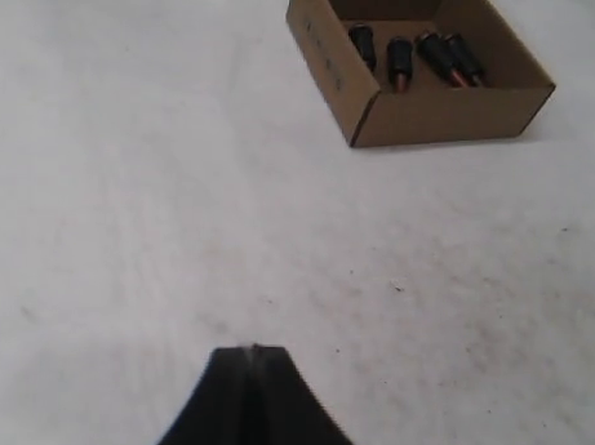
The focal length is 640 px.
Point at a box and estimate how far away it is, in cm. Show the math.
Pixel: (436, 119)
Endpoints: (302, 54), (531, 54)
Span in pixels = 531 − 302 = 229 px
Actual span ≈ 16.9 cm
Depth = focal length × actual span / span in pixels = 640 × 16.9 / 229 = 47.2 cm
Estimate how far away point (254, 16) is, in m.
0.535
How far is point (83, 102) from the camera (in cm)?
42.9
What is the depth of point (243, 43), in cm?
50.8
